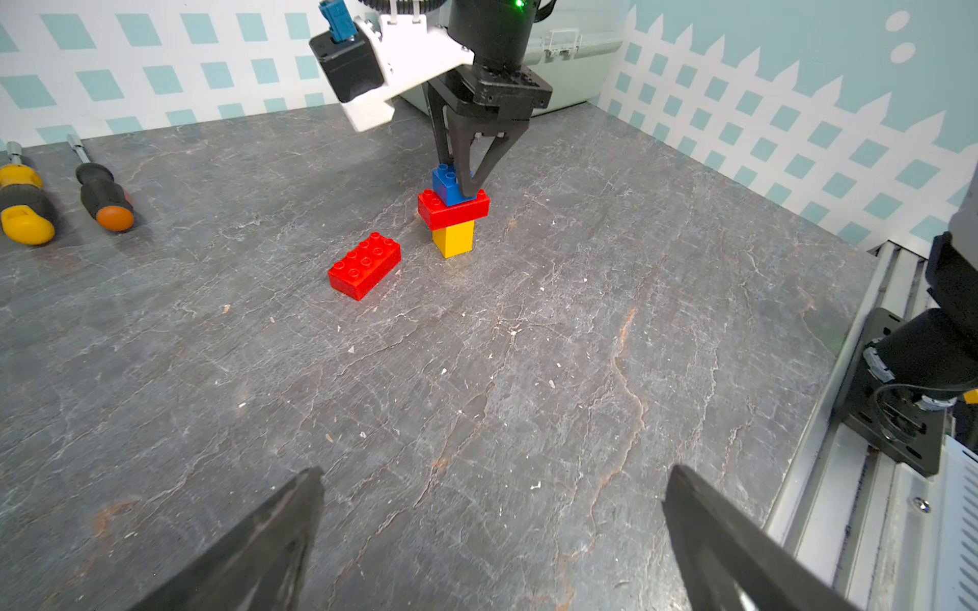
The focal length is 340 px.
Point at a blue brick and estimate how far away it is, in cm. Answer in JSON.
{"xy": [446, 187], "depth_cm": 30.4}
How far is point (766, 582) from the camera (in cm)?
6.3
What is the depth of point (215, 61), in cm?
46.0
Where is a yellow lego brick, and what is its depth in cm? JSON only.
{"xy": [453, 238], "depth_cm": 34.4}
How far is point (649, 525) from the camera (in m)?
0.220
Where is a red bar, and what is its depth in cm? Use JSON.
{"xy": [364, 266], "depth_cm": 30.6}
